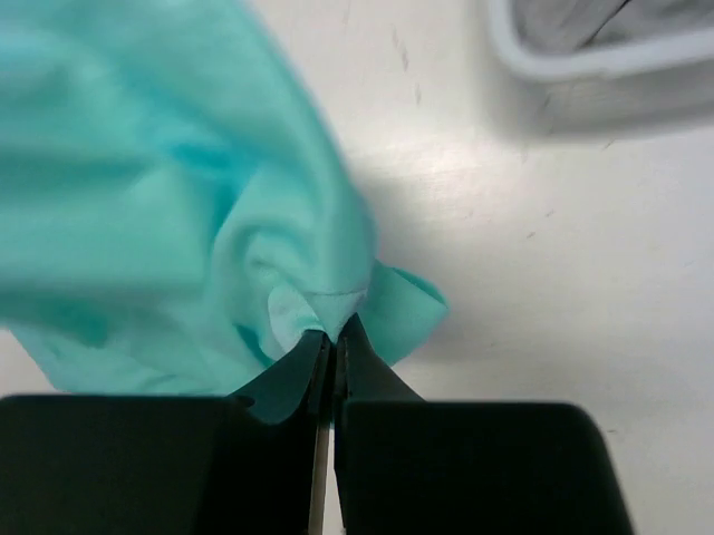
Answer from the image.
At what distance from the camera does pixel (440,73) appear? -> ~37.6 cm
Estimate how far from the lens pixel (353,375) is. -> ~8.9 cm
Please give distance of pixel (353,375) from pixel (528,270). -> ~31.3 cm
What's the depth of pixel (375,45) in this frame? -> ~38.7 cm
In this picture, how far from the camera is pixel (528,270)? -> ~36.6 cm
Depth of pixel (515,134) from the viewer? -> ~36.4 cm
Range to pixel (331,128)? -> ~39.8 cm
